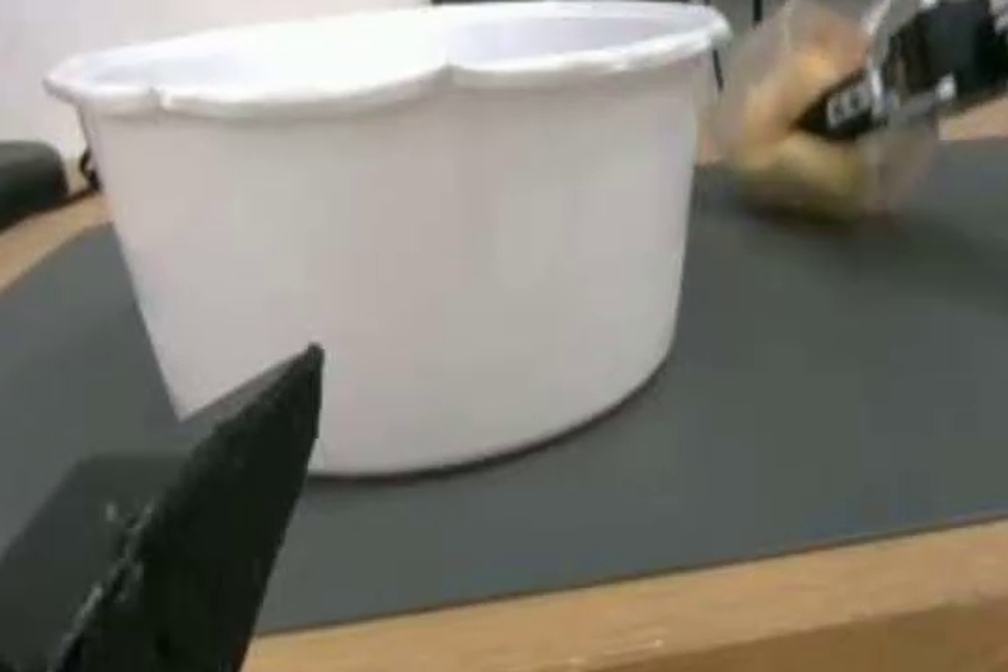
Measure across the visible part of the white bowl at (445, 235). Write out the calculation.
Real size ≈ 17.9 cm
Endpoints: (132, 273), (688, 206)
Apparent size = √((688 − 132)² + (273 − 206)²) = 560 px
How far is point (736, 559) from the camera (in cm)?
25.3
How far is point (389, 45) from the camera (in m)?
0.436
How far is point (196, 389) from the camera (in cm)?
28.5
